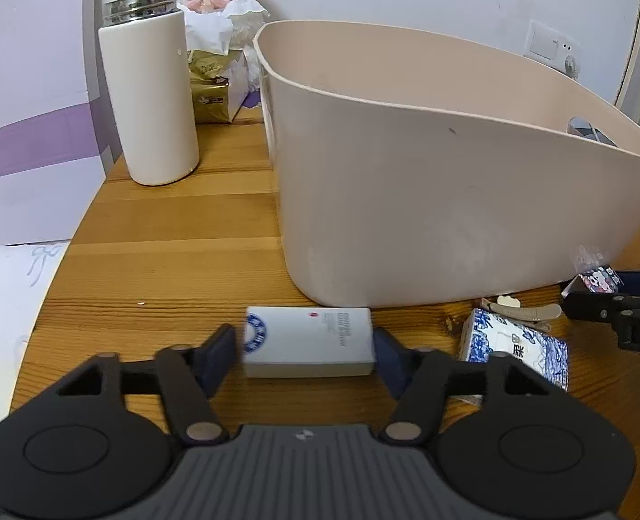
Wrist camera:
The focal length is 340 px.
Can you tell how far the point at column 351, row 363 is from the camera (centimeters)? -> about 14.1 cm
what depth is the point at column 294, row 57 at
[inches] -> about 9.0 in
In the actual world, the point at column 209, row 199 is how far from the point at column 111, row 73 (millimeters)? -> about 122 mm
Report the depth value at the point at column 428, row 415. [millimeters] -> about 67 mm
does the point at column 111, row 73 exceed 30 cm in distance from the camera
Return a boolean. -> false
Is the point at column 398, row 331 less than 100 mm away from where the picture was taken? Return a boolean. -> false
